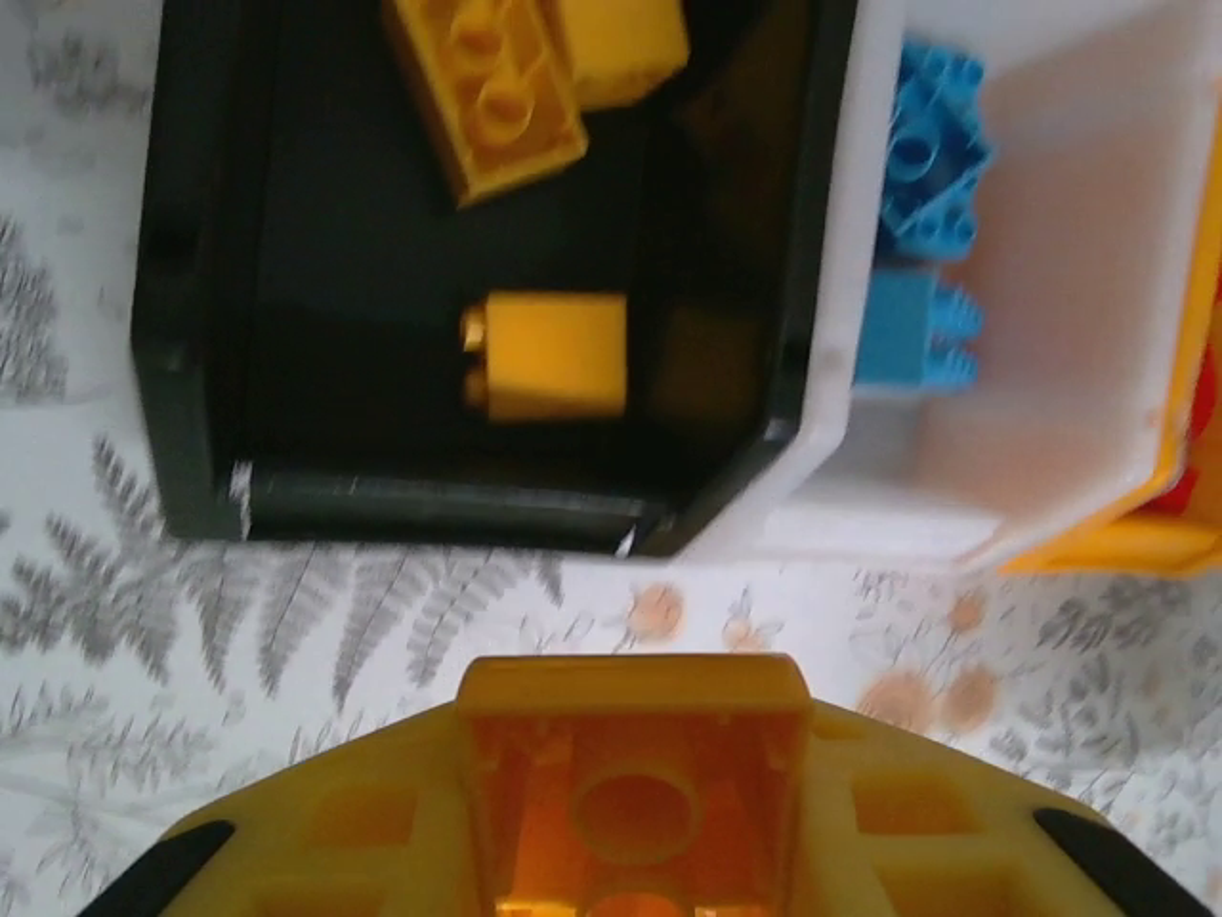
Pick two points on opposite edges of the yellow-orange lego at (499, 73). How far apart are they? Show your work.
Actual size ≈ 3.5 cm
Opposite edges: (418, 107), (552, 52)
Size in the image = √((552 − 418)² + (107 − 52)²) = 145 px
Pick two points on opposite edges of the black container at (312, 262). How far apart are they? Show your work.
Actual size ≈ 12.0 cm
Opposite edges: (141, 255), (816, 280)
Size in the image = √((816 − 141)² + (280 − 255)²) = 675 px
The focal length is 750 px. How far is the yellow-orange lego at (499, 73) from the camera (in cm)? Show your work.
Depth = focal length × actual size ÷ size in the image = 750 × 3.5 ÷ 145 = 18.1 cm
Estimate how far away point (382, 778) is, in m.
0.07
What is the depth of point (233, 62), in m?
0.11
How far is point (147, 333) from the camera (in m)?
0.11
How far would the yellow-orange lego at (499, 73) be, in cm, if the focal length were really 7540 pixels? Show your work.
Depth = focal length × actual size ÷ size in the image = 7540 × 3.5 ÷ 145 = 182.0 cm
